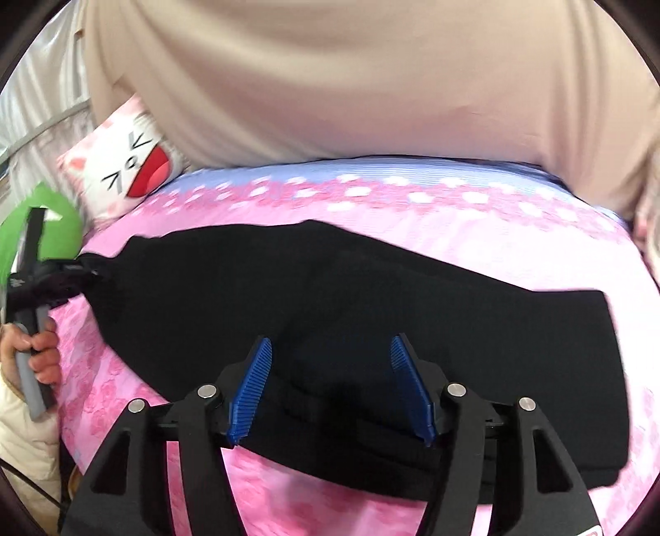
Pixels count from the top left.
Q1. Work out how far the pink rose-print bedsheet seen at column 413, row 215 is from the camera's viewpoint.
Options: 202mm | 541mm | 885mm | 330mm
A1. 330mm

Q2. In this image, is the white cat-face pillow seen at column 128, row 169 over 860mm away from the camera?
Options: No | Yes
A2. No

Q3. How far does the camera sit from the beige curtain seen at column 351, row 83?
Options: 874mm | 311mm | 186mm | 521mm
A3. 311mm

